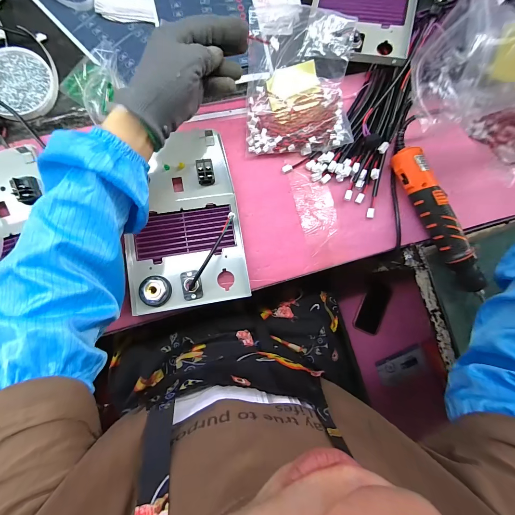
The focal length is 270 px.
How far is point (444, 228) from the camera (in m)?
0.372
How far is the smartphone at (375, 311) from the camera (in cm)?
78.1
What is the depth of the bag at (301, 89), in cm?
39.4
